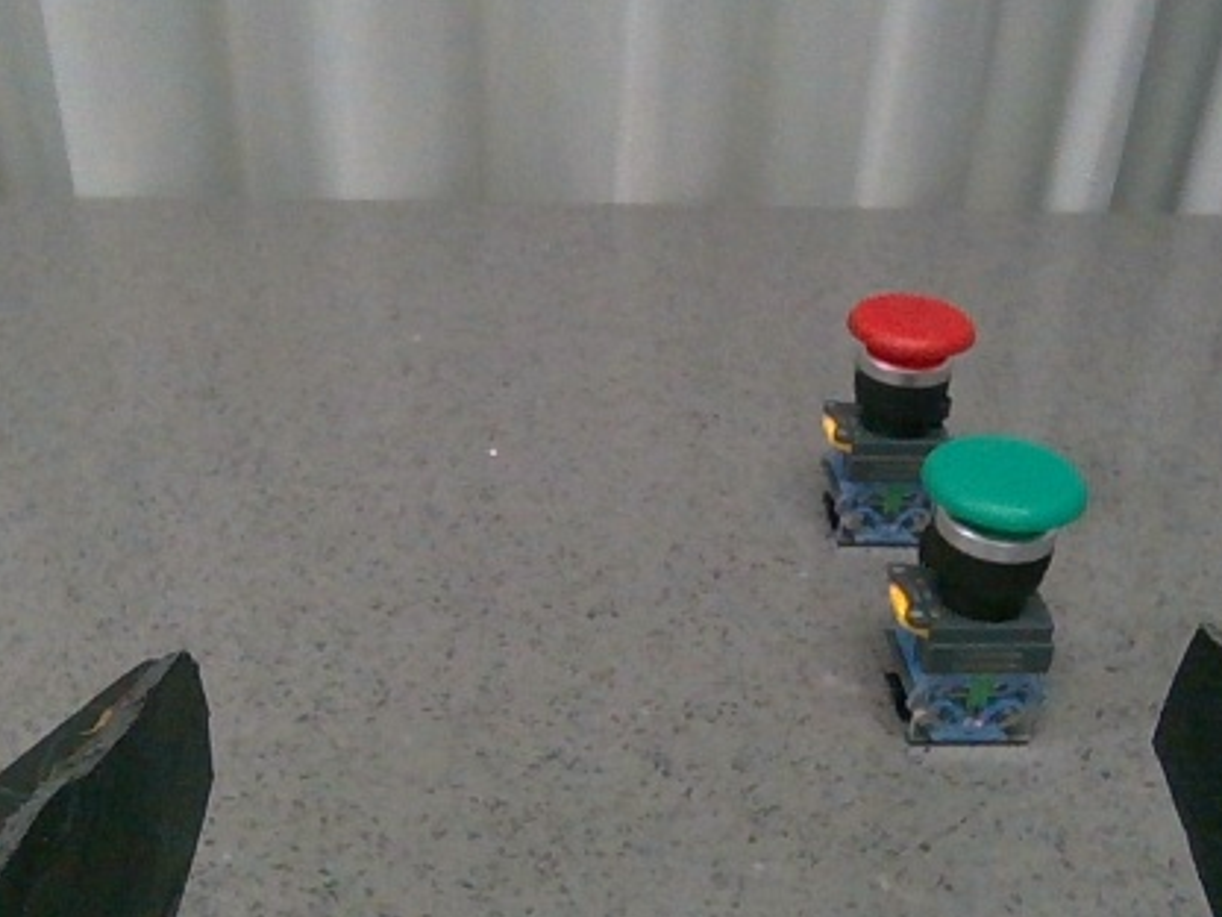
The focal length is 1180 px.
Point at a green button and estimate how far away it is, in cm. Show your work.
Location: (1009, 489)
Edges: (926, 486), (1085, 486)
Size in pixels = 1085 - 926 = 159 px
True size ≈ 3.6 cm
Distance = focal length * true size / size in pixels = 1180 * 3.6 / 159 = 26.7 cm
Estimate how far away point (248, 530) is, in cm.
38.6
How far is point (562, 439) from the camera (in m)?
0.44
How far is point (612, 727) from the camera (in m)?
0.31
